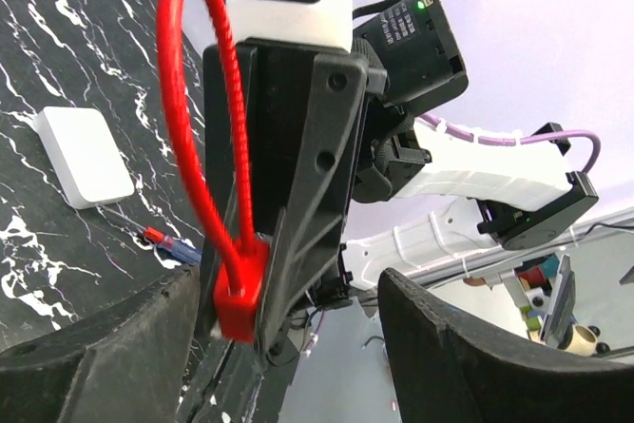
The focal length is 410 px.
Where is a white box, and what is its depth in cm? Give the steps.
Pixel: (72, 129)
Opposite edges: (61, 107), (106, 204)
Size in pixels = sqrt((106 - 61)^2 + (204 - 107)^2) = 107 px
Actual size ≈ 10.8 cm
Depth = focal length * actual size / size in pixels = 410 * 10.8 / 107 = 41.4 cm
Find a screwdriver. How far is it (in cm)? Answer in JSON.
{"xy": [183, 253], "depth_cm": 51.0}
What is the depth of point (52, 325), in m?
0.356
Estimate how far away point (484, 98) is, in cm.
71.0
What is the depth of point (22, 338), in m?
0.332
